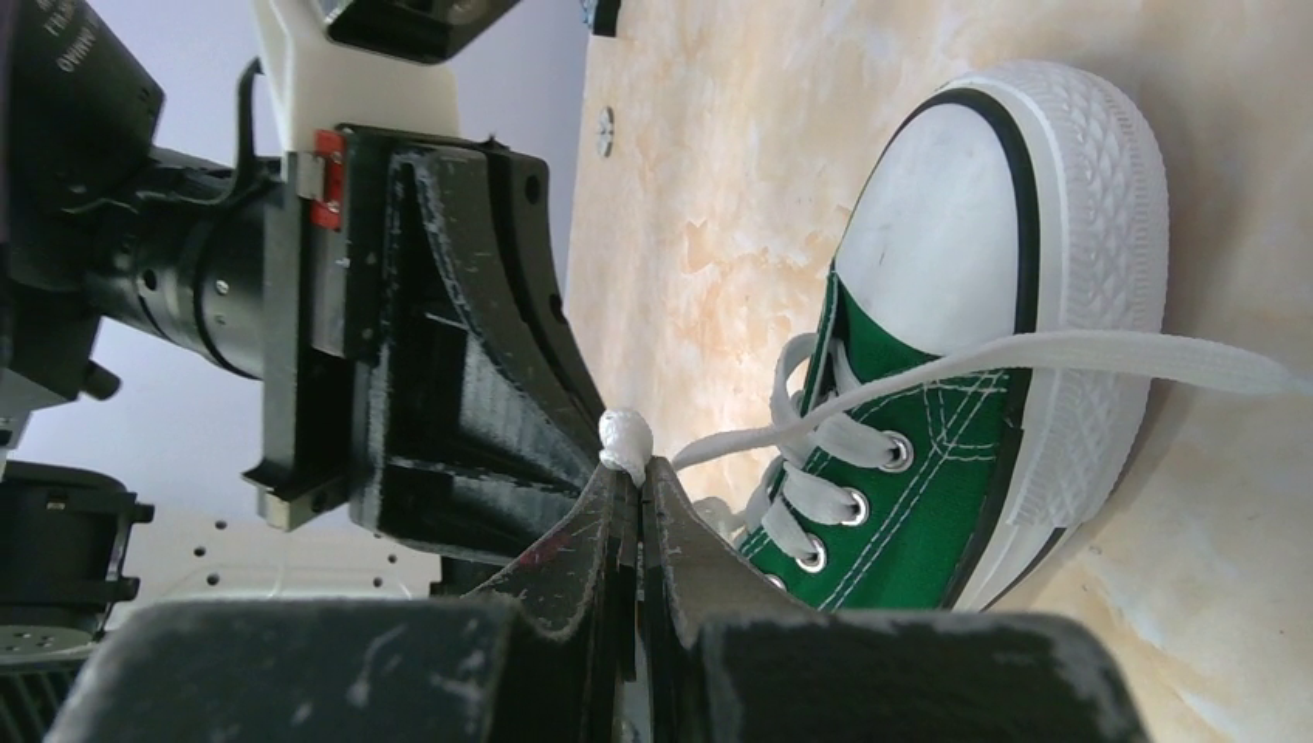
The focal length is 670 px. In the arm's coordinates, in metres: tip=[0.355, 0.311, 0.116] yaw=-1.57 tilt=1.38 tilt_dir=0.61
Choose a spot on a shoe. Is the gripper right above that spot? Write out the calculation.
Shoe: pixel (987, 349)
Where the gripper would land: (805, 465)
Offset right in the image ≈ 0.041 m
Offset up in the image ≈ 0.025 m
Image right, in the arm's axes = (cos(yaw), sin(yaw)) = (cos(-1.57), sin(-1.57)) = (0.001, -1.000)
Image up, in the arm's axes = (-sin(yaw), cos(yaw)) = (1.000, 0.001)
Move = offset right × image right + offset up × image up = 0.041 × (0.001, -1.000) + 0.025 × (1.000, 0.001) = (0.025, -0.041) m
New position = tip + move = (0.355, 0.311) + (0.025, -0.041) = (0.380, 0.270) m
Length of the move = √(0.025² + (-0.041)²) = 0.048 m
Lined up (within 0.02 m)? 0.048 ≥ 0.02, so no
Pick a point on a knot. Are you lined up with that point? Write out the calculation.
Knot: pixel (621, 426)
Where the gripper would land: (805, 465)
Offset right in the image ≈ 0.003 m
Offset up in the image ≈ 0.010 m
Image right, in the arm's axes = (cos(yaw), sin(yaw)) = (cos(-1.57), sin(-1.57)) = (0.001, -1.000)
Image up, in the arm's axes = (-sin(yaw), cos(yaw)) = (1.000, 0.001)
Move = offset right × image right + offset up × image up = 0.003 × (0.001, -1.000) + 0.010 × (1.000, 0.001) = (0.010, -0.003) m
New position = tip + move = (0.355, 0.311) + (0.010, -0.003) = (0.365, 0.308) m
Length of the move = √(0.010² + (-0.003)²) = 0.010 m
Lined up (within 0.02 m)? 0.010 < 0.02, so yes
